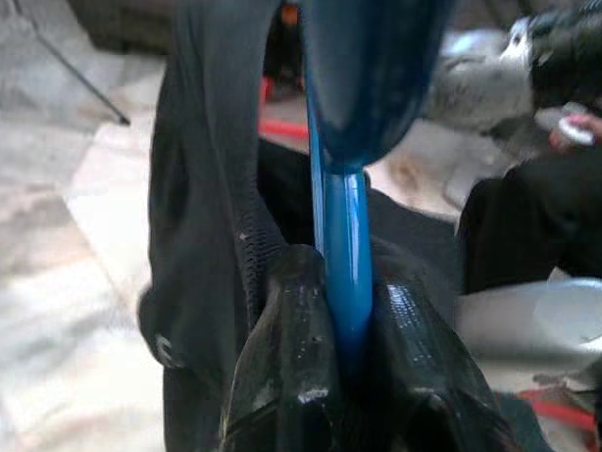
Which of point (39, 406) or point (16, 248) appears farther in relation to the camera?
point (16, 248)

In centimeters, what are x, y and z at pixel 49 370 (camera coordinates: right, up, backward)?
(-54.5, -31.3, -85.9)

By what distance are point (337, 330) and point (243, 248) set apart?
0.036 metres

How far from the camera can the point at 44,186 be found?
1.159 m

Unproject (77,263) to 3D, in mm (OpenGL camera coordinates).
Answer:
(-571, -96, -1017)

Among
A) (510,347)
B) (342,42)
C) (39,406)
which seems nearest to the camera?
(342,42)

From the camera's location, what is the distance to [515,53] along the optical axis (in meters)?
0.244

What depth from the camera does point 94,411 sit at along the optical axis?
2.690 feet

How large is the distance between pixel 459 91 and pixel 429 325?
0.239 meters

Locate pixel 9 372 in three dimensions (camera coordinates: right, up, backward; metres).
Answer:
(-0.625, -0.313, -0.850)

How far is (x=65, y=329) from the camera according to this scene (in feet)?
2.995

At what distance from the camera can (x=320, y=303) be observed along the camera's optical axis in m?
0.067

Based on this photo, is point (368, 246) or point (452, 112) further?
point (452, 112)

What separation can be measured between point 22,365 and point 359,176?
1.047 metres

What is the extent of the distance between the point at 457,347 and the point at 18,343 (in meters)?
1.082

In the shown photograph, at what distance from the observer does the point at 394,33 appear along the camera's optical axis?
6.3 cm

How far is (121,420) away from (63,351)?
0.212 meters

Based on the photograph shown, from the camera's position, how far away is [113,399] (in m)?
0.836

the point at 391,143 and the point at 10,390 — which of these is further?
the point at 10,390

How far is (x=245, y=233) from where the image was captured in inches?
3.78

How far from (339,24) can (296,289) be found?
0.045 metres

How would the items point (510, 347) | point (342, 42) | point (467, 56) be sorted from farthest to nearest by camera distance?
point (510, 347) > point (467, 56) > point (342, 42)

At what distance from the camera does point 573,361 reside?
1.000 feet
